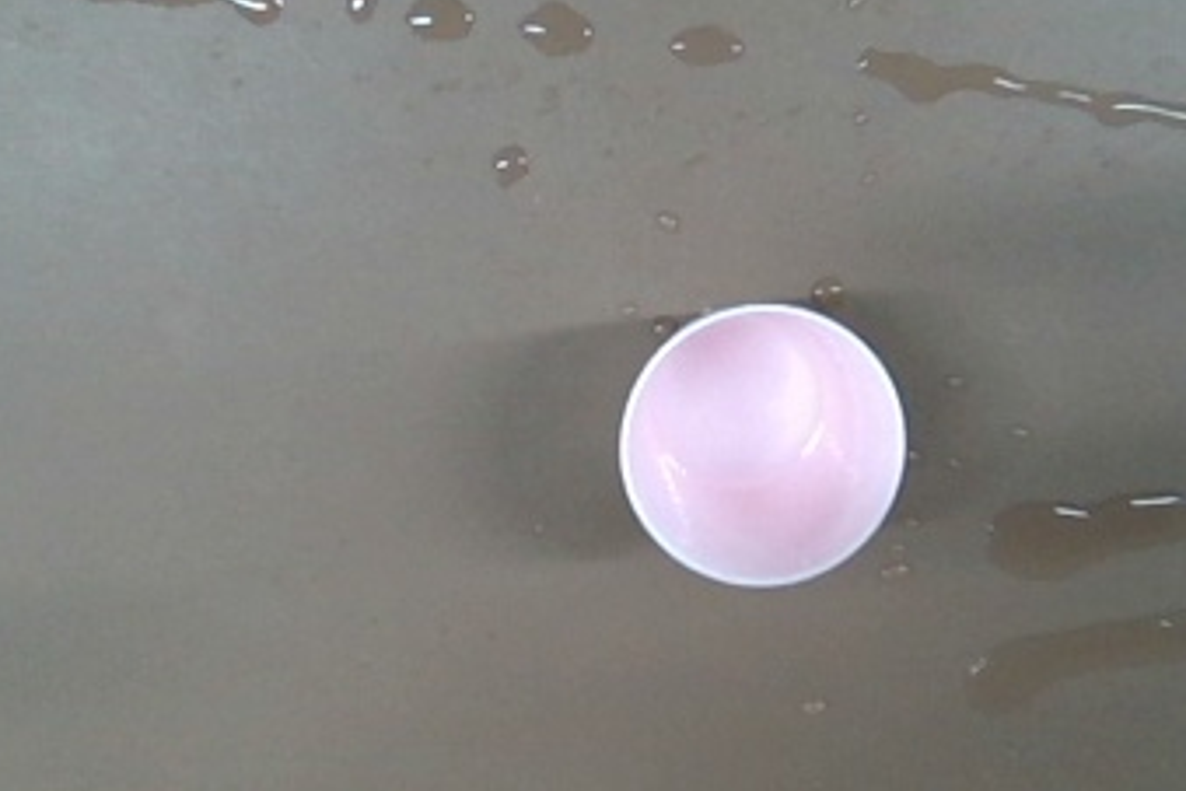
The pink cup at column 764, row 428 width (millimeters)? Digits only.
81
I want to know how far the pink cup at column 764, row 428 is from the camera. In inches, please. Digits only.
16.9
